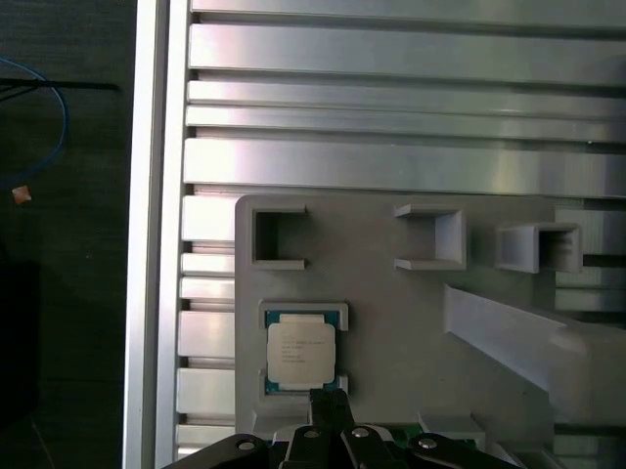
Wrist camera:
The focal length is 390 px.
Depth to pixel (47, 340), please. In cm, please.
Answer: ~111.8 cm.
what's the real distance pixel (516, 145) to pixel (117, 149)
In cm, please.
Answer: ~112.8 cm.
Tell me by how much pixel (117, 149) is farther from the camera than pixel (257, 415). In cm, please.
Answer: ~86.2 cm.
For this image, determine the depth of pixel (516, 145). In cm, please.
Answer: ~26.8 cm.
